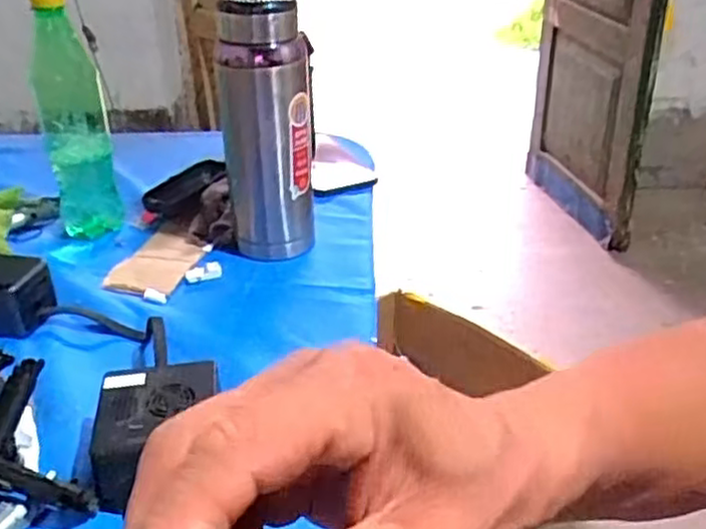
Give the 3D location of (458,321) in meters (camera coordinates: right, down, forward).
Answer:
(0.187, 0.100, 1.285)

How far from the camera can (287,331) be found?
573 millimetres

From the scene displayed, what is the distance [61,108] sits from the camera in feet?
2.210

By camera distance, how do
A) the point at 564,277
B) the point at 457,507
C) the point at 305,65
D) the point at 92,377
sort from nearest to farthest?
the point at 457,507
the point at 92,377
the point at 305,65
the point at 564,277

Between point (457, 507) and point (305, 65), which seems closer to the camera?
point (457, 507)

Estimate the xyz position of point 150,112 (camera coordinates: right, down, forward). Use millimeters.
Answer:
(-572, -430, 2040)

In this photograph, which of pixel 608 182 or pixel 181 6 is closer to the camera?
pixel 608 182

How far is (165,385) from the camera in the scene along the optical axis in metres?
0.457

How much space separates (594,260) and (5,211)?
139.7cm

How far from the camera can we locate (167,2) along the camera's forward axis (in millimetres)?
1983

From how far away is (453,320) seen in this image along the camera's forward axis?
1.285 metres

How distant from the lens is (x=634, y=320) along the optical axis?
63.92 inches

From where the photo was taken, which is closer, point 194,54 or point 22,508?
point 22,508

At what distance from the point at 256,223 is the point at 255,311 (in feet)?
0.341

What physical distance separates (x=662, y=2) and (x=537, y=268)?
2.133ft

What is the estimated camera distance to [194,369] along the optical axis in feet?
1.532

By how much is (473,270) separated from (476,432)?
1.607m

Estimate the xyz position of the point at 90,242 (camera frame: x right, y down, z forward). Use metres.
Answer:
(-0.258, -0.021, 0.710)

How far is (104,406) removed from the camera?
1.447 feet

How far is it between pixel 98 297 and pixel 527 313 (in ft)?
3.906

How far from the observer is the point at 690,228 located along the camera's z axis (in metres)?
1.892

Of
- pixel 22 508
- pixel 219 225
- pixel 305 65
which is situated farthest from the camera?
pixel 219 225

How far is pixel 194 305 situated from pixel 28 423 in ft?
0.565
